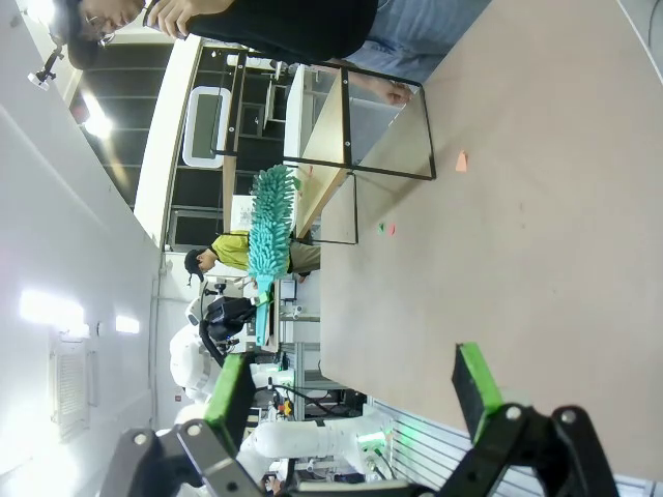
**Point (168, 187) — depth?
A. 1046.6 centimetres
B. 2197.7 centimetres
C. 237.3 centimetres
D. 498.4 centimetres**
D

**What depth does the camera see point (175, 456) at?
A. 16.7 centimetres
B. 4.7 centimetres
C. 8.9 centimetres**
C

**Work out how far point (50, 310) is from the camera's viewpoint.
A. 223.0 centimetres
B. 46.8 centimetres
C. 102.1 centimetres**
A

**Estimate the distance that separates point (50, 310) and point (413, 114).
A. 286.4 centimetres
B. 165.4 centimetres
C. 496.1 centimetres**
A

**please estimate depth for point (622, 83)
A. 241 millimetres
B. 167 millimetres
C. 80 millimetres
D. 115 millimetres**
A

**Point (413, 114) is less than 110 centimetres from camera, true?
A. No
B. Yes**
B

